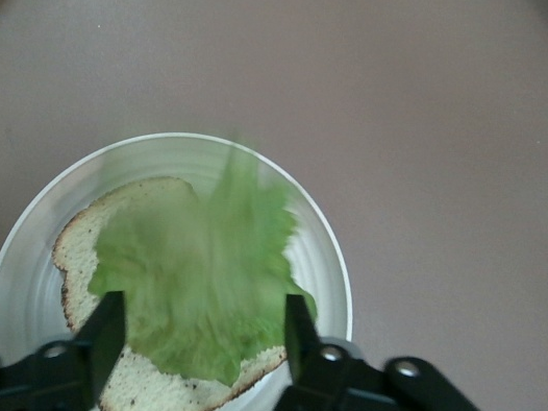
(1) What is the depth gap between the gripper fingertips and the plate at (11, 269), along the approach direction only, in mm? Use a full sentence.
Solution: Along the tool axis, the plate at (11, 269) sits beyond the tool tip by 56 mm.
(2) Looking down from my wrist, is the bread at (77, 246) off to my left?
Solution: Yes
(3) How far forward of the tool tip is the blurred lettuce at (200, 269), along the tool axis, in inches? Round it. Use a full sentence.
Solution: Measured along the approach axis, the fingertips are short of the blurred lettuce at (200, 269) by 1 in.
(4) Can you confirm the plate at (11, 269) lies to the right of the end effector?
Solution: No
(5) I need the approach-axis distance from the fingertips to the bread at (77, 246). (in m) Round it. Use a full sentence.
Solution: The fingertips would draw level with the bread at (77, 246) after a forward move of 0.07 m.
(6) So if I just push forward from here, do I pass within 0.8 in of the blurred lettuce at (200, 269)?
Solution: Yes
